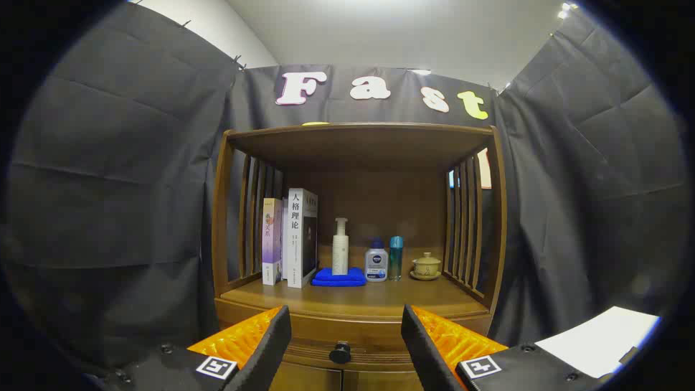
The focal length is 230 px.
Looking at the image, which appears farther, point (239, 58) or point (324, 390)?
point (239, 58)

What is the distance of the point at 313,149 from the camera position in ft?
1.80

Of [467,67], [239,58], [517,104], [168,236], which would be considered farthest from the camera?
[467,67]

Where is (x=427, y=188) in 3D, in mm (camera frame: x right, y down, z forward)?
(254, -30, 724)

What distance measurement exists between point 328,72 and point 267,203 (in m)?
1.39

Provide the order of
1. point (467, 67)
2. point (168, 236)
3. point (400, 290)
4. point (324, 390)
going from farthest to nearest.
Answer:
point (467, 67)
point (168, 236)
point (400, 290)
point (324, 390)

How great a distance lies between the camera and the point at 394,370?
0.30m

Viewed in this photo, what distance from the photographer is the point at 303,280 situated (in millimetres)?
529

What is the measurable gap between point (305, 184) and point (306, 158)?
0.559ft

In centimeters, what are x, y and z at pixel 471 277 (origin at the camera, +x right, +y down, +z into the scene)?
(29.5, 21.6, 46.9)

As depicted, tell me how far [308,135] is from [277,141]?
0.267 feet

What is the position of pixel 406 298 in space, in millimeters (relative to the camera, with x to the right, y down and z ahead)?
(126, 249, 445)

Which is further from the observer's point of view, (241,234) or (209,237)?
(209,237)

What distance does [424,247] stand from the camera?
2.257ft

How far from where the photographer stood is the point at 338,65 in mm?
1508

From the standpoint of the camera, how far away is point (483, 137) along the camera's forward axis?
0.41m

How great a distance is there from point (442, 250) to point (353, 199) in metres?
0.34

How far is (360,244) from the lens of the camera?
2.337 ft

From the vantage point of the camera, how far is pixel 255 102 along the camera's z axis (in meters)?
1.25

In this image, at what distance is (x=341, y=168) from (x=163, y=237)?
77.2 cm

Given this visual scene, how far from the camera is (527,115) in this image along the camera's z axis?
1.14 meters

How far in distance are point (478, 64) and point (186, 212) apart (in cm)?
282.1

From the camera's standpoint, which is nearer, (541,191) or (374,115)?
(541,191)
